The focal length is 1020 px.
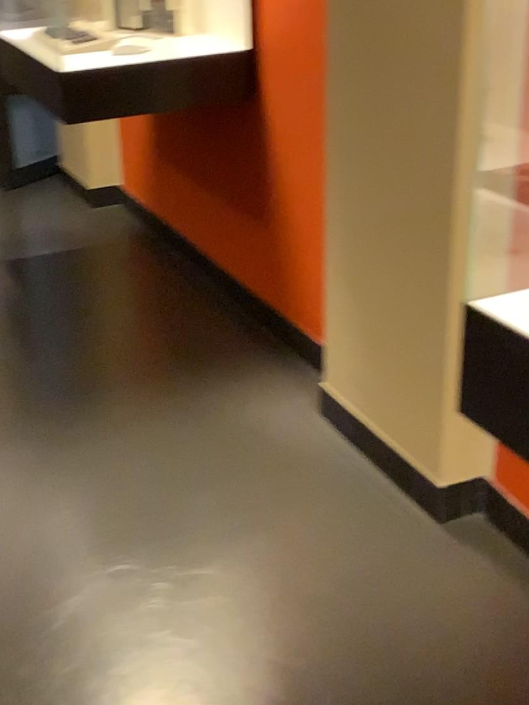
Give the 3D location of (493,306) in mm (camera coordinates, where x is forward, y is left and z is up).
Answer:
(1211, -265, 54)

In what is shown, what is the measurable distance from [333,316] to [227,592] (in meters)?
0.70

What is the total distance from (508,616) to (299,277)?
44.3 inches

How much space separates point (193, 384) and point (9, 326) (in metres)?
0.79

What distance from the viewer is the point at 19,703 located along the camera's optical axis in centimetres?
187

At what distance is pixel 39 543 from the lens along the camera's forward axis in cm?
231

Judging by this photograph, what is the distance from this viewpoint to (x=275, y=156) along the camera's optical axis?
2.88m

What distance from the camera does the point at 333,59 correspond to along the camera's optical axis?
2.22 metres

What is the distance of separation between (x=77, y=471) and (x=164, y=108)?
1.13 metres

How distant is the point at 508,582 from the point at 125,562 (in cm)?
80

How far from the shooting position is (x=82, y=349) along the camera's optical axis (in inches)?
127

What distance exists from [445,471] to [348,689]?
617mm

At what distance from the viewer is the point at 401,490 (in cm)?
247

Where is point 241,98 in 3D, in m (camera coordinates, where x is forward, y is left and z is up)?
(3.05, 0.07, 0.77)

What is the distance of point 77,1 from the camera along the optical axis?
3527 mm

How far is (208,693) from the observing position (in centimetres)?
190

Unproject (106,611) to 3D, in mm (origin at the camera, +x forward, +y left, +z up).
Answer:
(2106, 323, -527)

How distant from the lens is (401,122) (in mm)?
2117
